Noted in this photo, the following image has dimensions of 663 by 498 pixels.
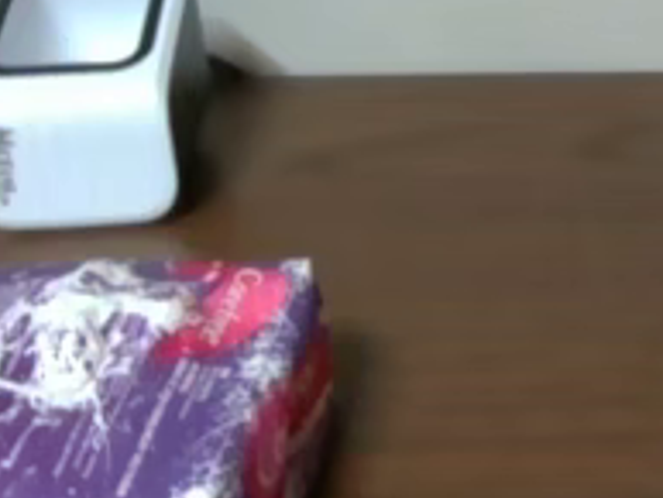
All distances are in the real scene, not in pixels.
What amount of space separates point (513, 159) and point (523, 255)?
0.283ft

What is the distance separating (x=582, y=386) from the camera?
373 millimetres

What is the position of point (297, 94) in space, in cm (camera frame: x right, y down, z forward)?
(-1.5, -8.3, 61.9)

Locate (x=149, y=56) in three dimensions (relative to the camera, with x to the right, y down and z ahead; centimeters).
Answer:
(-7.0, -7.9, 49.1)

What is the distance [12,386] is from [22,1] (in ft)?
0.86

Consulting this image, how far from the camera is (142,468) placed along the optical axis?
287mm

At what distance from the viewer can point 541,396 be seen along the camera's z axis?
37.2cm

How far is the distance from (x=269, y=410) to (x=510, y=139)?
27.2cm

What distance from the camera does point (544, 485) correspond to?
0.34 meters

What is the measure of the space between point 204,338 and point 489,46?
0.33 metres

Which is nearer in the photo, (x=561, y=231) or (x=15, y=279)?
(x=15, y=279)

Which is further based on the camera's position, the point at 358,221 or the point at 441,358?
the point at 358,221

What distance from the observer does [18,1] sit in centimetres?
53.4

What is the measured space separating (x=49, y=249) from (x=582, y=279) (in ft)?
0.73

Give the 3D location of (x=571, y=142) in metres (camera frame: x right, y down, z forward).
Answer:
(0.116, -0.052, 0.532)

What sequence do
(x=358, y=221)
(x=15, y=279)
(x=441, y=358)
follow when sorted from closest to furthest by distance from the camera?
(x=15, y=279), (x=441, y=358), (x=358, y=221)

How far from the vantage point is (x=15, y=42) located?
20.39 inches

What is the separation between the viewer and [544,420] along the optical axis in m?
0.36

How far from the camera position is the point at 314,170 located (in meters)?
0.54

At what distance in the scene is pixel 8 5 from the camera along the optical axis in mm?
534

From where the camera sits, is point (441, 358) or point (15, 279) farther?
point (441, 358)

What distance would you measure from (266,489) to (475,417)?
9.3 cm

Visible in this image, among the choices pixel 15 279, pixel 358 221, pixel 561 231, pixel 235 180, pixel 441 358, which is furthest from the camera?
pixel 235 180
